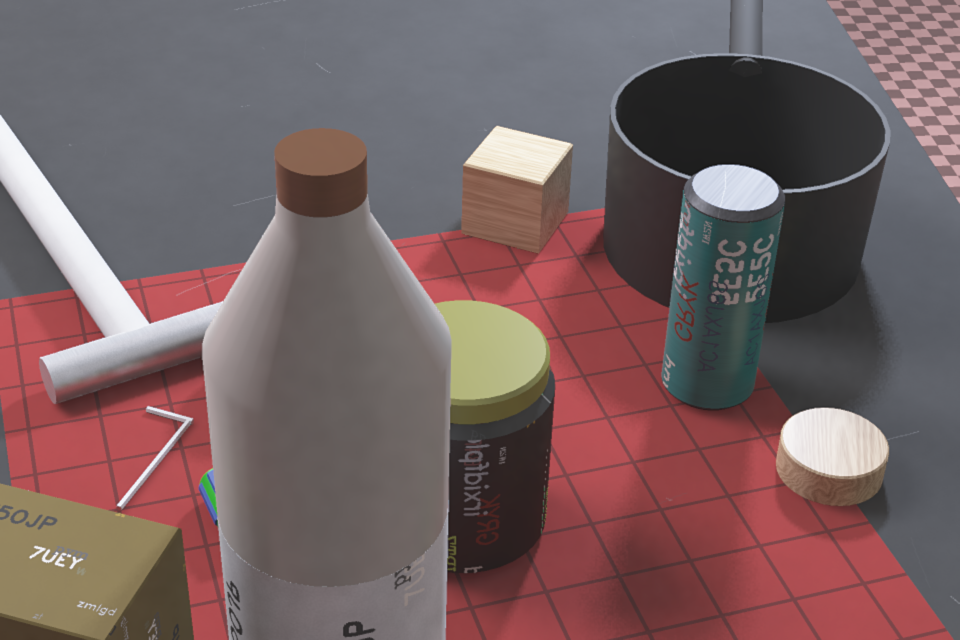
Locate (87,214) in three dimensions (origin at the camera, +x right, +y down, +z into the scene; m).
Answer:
(-0.256, -0.069, 1.057)

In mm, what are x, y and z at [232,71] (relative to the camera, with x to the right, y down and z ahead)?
(-186, -187, 1218)

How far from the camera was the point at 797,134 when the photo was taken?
107.2cm

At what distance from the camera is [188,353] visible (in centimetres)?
92.2

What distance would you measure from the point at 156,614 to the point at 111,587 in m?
0.026

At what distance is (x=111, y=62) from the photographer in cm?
122.4

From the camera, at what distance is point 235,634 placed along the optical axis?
632 millimetres

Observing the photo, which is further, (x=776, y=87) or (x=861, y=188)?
(x=776, y=87)

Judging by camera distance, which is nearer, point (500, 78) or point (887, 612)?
point (887, 612)

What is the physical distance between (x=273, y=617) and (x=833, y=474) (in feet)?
1.166

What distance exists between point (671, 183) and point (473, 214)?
150mm

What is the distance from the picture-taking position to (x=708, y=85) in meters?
1.066

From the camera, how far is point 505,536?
792mm

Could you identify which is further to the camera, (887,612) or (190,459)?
(190,459)

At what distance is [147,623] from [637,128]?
56.9cm

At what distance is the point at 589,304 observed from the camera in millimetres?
992

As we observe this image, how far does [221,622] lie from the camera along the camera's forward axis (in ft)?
2.547
